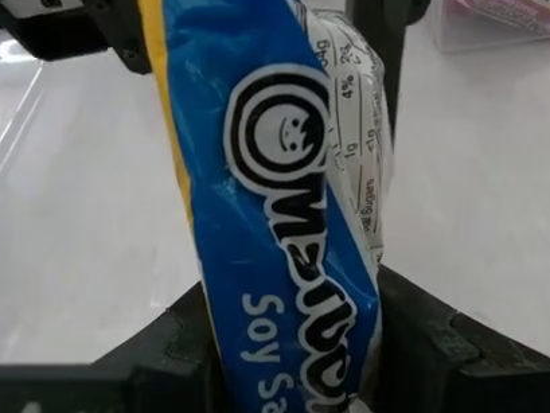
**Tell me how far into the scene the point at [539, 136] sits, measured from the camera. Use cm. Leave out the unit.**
31.9

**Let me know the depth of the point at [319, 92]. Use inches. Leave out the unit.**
2.3

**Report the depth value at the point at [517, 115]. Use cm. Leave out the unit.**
33.7

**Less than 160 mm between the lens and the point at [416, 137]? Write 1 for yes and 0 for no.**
0

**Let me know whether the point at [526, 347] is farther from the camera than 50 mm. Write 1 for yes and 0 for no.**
1

